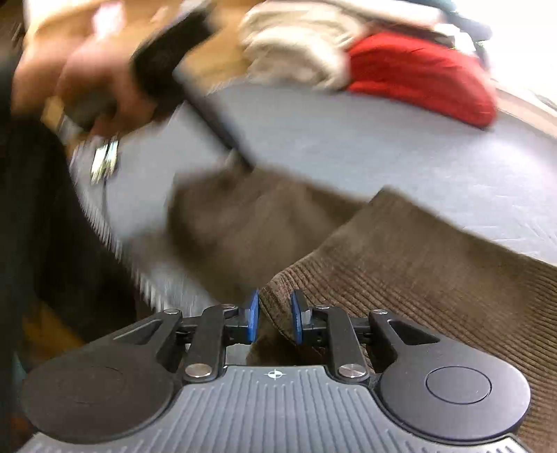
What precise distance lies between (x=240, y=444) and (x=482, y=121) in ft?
3.224

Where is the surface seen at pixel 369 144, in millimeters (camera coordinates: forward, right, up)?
(552, 231, 224)

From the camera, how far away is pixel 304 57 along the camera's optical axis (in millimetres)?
834

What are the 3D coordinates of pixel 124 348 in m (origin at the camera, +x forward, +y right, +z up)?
(0.064, -0.043, -0.032)

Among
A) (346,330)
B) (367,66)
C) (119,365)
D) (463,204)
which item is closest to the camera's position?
(119,365)

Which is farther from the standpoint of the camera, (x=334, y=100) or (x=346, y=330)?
(x=334, y=100)

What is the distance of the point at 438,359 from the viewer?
2.29 inches

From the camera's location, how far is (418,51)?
57.6cm

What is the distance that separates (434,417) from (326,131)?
26.26 inches

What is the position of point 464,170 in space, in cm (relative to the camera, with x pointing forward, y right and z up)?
(45.3, 43.2, 15.5)

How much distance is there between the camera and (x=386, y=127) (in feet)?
2.002

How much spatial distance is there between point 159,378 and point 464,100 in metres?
0.965

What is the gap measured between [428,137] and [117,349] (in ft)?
2.443

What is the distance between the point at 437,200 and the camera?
1.319 feet

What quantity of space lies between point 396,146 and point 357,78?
18.30 inches

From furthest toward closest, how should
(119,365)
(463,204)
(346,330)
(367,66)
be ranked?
(367,66) → (463,204) → (346,330) → (119,365)

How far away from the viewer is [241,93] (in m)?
0.970

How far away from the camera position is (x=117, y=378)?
5.2 centimetres

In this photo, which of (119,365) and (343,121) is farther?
(343,121)

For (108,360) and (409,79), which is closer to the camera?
(108,360)

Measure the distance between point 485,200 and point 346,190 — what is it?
29.5 centimetres

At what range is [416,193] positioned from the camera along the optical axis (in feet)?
1.378

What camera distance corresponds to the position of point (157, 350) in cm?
6.7
